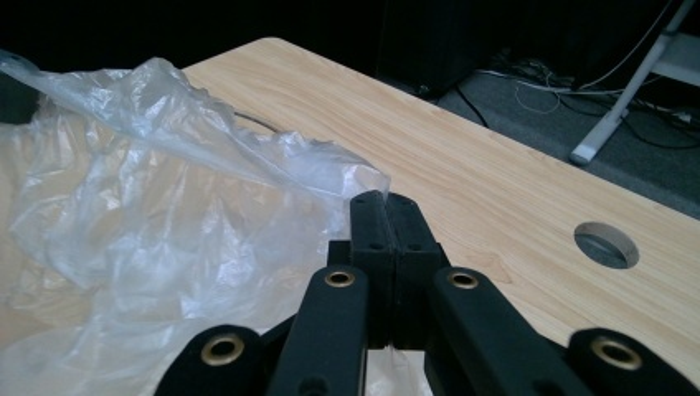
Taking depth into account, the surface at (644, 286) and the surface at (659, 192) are 132.9 cm apart.
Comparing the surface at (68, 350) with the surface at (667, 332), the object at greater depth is the surface at (667, 332).
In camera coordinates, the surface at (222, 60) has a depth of 53.7 cm.
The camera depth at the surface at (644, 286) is 27.7 cm.
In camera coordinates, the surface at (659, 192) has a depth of 127.0 cm.
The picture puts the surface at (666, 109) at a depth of 160.9 cm.
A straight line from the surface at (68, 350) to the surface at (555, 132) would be 170.1 cm long.
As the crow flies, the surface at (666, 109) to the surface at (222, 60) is 195.3 cm.
